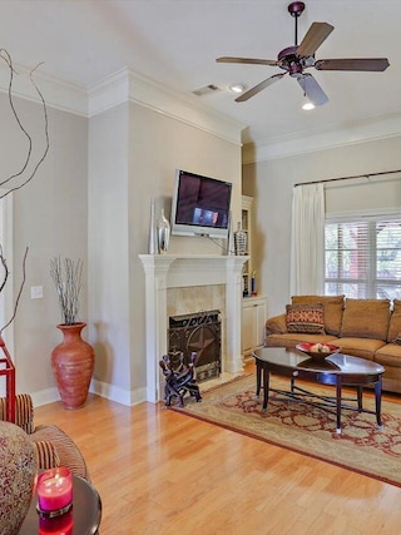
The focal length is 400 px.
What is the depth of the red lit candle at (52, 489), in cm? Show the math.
Edge pixels: (55, 467), (55, 511)
Physical span ~ 13.7 cm
Span in the image = 511 - 467 = 44 px
Depth = focal length * physical span / span in the image = 400 * 13.7 / 44 = 124.5 cm
